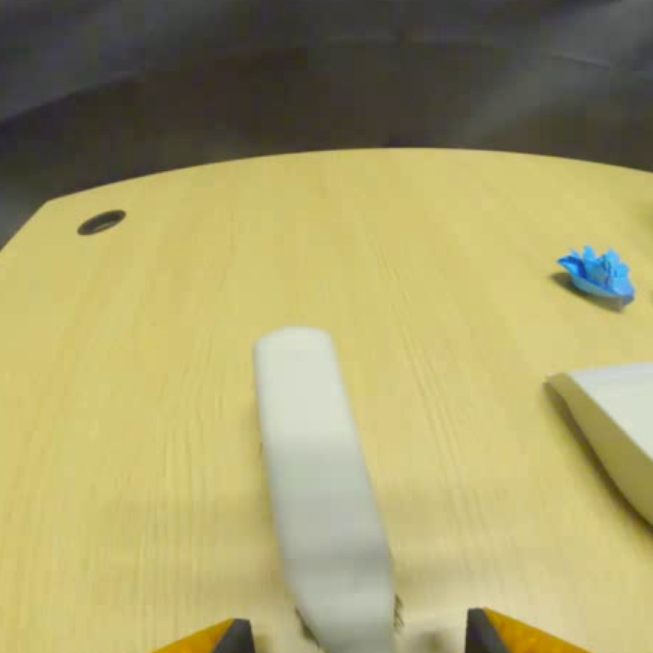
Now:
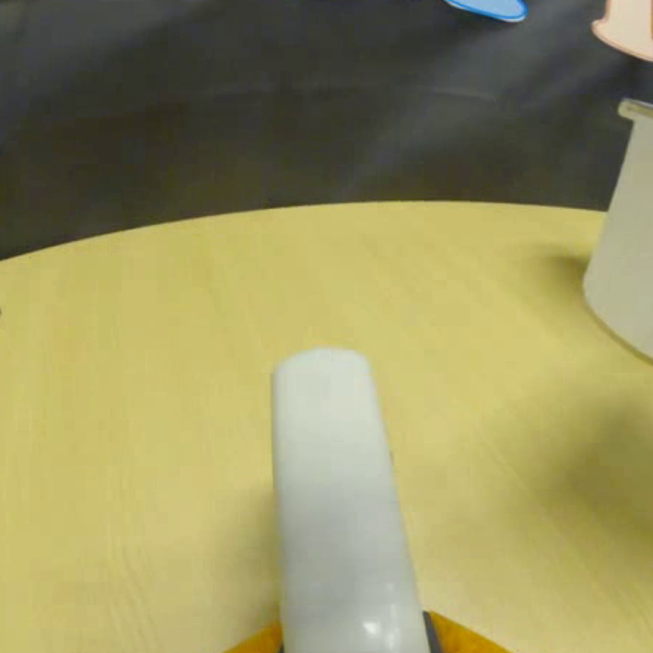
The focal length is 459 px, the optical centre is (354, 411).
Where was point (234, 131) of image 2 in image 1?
[357, 64]
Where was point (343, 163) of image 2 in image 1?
[455, 98]
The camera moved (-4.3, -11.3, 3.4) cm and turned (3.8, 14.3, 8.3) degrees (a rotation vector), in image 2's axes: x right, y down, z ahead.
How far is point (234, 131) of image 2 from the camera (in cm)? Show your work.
Match in image 1: (357, 64)
Lens distortion: too large to triangulate
Estimated depth ≈ 40.8 cm
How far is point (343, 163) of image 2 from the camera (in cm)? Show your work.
Match in image 1: (455, 98)
Lens distortion: too large to triangulate
Estimated depth ≈ 49.5 cm
